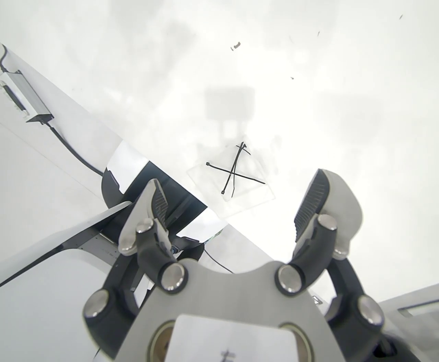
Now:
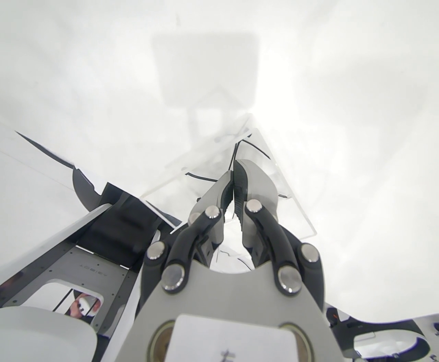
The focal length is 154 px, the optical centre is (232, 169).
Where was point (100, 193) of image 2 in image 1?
[123, 192]
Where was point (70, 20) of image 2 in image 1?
[164, 88]
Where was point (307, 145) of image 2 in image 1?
[275, 152]
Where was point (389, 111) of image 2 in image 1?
[315, 137]
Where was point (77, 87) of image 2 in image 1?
[159, 117]
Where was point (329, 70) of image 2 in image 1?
[282, 116]
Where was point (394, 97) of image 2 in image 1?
[316, 130]
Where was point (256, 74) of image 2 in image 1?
[247, 116]
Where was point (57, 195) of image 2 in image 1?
[77, 196]
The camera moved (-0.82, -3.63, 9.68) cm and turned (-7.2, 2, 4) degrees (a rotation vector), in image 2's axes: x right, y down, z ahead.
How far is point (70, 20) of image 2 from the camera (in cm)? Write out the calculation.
In image 1: (164, 88)
Lens distortion: small
With the camera's turn undone = (164, 88) rotated by (7.2, -2, -4) degrees = (145, 65)
Disparity in x = 145 - 70 = 75 px
Pixels from centre = 145 - 232 = -87 px
Depth = (focal length * move right - pixels from centre * move ahead) / disparity = (154 * (-0.82) - (-87) * 9.68) / 75 = (-126.28 - (-842.16)) / 75 = 715.88 / 75 = 9.5 cm
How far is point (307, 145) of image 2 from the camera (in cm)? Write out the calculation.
In image 1: (275, 152)
Lens distortion: small
With the camera's turn undone = (275, 152) rotated by (7.2, -2, -4) degrees = (268, 129)
Disparity in x = 268 - 307 = -39 px
Pixels from centre = 268 - 232 = 36 px
Depth = (focal length * move right - pixels from centre * move ahead) / disparity = (154 * (-0.82) - 36 * 9.68) / (-39) = (-126.28 - 348.48) / (-39) = -474.76 / (-39) = 12.2 cm
